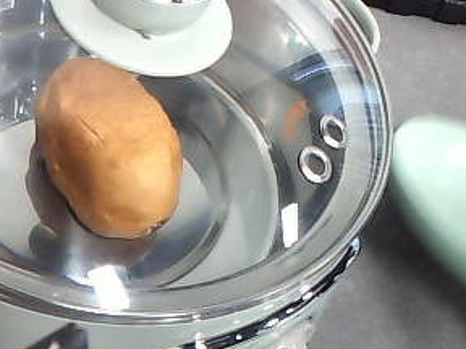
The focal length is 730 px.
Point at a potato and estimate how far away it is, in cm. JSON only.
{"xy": [105, 134], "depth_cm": 33.2}
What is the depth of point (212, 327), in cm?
27.0
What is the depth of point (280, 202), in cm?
40.1
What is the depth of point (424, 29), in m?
0.655
